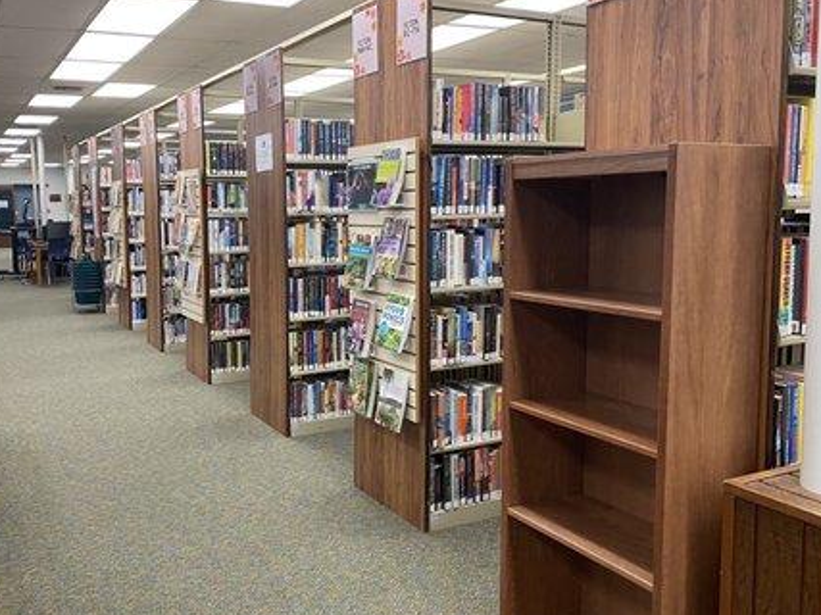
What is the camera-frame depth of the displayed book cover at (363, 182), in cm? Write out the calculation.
Edges: (362, 162), (362, 209)
Actual span across the view ≈ 22.1 cm
Span in the image = 209 − 162 = 47 px
Focal length ≈ 760 px
Depth = focal length × actual span ÷ span in the image = 760 × 22.1 ÷ 47 = 357.4 cm
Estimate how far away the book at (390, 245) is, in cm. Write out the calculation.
Edges: (398, 217), (384, 278)
Actual span across the view ≈ 27.4 cm
Span in the image = √((398 − 384)² + (278 − 217)²) = 63 px
Depth = focal length × actual span ÷ span in the image = 760 × 27.4 ÷ 63 = 330.5 cm
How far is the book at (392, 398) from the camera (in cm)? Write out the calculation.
Edges: (395, 368), (388, 429)
Actual span across the view ≈ 27.9 cm
Span in the image = √((395 − 388)² + (429 − 368)²) = 61 px
Depth = focal length × actual span ÷ span in the image = 760 × 27.9 ÷ 61 = 347.6 cm
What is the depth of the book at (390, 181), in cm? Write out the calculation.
Edges: (394, 147), (386, 208)
Actual span across the view ≈ 26.6 cm
Span in the image = √((394 − 386)² + (208 − 147)²) = 62 px
Depth = focal length × actual span ÷ span in the image = 760 × 26.6 ÷ 62 = 326.1 cm
